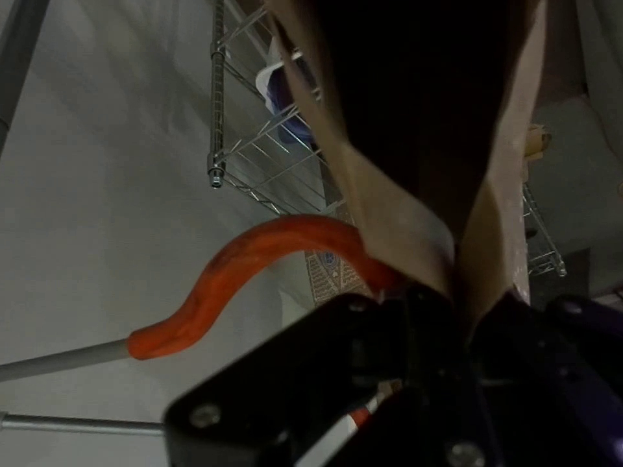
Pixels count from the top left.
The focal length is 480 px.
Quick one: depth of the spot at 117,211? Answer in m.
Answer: 0.75 meters
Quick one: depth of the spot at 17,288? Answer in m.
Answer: 0.57 meters
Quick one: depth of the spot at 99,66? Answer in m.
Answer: 0.82 meters
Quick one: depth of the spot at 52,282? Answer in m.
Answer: 0.61 meters
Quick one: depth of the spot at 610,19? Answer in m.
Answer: 1.22 meters
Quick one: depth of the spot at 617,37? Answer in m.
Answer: 1.22 meters
